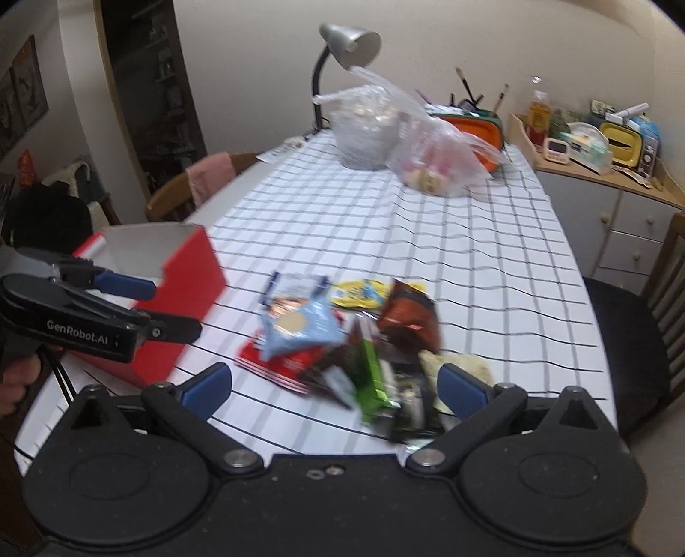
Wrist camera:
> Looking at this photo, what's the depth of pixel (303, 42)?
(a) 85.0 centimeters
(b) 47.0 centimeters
a
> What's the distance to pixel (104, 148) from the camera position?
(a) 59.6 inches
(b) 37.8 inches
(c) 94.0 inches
a
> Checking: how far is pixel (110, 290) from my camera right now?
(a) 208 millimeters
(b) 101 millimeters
a
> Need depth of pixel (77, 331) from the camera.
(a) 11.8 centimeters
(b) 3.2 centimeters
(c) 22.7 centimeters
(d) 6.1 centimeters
a
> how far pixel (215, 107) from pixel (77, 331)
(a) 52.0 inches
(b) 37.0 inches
a
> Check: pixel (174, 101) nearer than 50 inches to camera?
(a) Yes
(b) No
b
